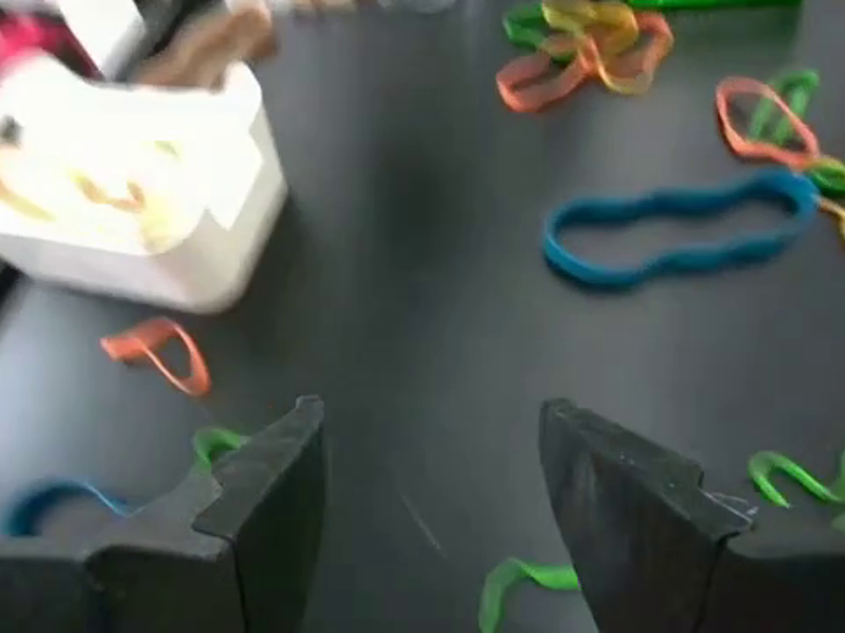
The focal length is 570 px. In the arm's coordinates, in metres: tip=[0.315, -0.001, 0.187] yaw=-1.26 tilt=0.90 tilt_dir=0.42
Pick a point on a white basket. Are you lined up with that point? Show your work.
White basket: pixel (191, 275)
Spot straight below the gripper: (465, 565)
Offset right in the picture: about -0.146 m
Offset up in the picture: about 0.154 m
Picture right, in the arm's axes = (cos(yaw), sin(yaw)) = (cos(-1.26), sin(-1.26)) = (0.306, -0.952)
Picture up, in the arm's axes = (-sin(yaw), cos(yaw)) = (0.952, 0.306)
Move = offset right * picture right + offset up * picture up = -0.146 * (0.306, -0.952) + 0.154 * (0.952, 0.306) = (0.102, 0.186) m
New position = tip + move = (0.315, -0.001) + (0.102, 0.186) = (0.417, 0.185) m
Distance to move = sqrt(0.102^2 + 0.186^2) = 0.212 m
Lined up (within 0.02 m)? 0.212 >= 0.02, so no
